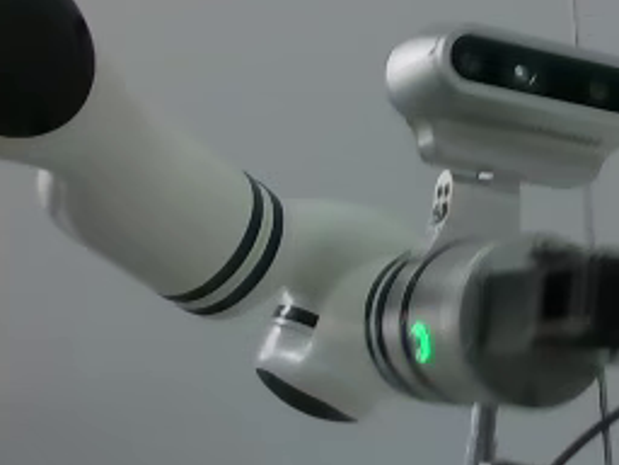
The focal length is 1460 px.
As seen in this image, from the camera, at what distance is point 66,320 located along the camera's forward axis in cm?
83.6

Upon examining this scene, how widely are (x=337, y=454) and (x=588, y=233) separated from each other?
0.188 m

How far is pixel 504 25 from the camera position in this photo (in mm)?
799

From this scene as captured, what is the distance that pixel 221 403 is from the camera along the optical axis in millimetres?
829

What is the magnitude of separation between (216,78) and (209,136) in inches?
1.24

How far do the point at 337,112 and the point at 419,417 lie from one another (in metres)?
0.175

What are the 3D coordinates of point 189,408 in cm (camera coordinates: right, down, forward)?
(-6.7, 9.9, 83.1)

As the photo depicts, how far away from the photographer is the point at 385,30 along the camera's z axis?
805 mm

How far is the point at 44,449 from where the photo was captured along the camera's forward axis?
84.2 cm

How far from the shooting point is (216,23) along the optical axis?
2.667 ft

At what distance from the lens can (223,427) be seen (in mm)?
830

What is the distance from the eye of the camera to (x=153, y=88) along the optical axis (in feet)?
2.684

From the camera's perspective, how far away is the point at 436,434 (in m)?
0.817

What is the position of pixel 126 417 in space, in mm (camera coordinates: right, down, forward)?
(-102, 104, 835)

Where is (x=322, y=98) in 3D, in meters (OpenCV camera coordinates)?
(0.008, -0.073, 0.810)
